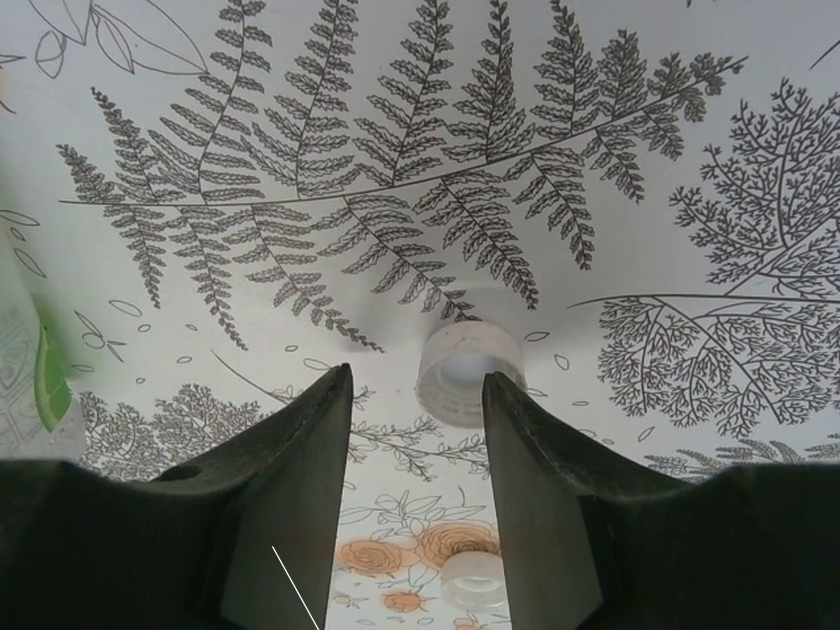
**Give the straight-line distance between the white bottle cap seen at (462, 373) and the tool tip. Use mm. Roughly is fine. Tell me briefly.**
My estimate: 14 millimetres.

